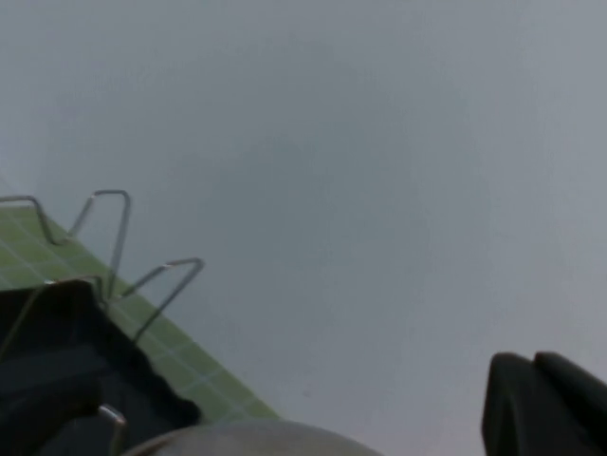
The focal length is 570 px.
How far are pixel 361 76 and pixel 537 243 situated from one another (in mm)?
189

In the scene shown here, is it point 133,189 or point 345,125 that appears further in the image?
point 133,189

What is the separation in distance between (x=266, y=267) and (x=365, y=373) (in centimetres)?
14.3

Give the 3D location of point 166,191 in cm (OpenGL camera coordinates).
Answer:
(-15.3, 5.5, -65.0)

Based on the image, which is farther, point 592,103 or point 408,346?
point 408,346

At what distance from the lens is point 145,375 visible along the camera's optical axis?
0.55 meters

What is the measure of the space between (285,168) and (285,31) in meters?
0.12

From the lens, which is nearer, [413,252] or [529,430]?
[529,430]

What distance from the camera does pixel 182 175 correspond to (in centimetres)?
62.6

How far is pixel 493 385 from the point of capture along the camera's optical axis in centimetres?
11.4

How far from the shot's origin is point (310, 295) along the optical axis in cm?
55.3

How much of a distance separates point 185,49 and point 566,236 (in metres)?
0.39

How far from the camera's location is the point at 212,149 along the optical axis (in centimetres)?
58.7

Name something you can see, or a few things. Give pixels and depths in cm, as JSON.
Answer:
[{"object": "rack", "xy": [66, 352], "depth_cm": 54.2}]

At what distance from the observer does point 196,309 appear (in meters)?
0.65

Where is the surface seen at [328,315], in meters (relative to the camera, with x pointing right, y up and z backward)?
(0.026, -0.072, -0.547)

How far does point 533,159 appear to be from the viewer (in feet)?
1.34

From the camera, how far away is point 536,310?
0.43 meters
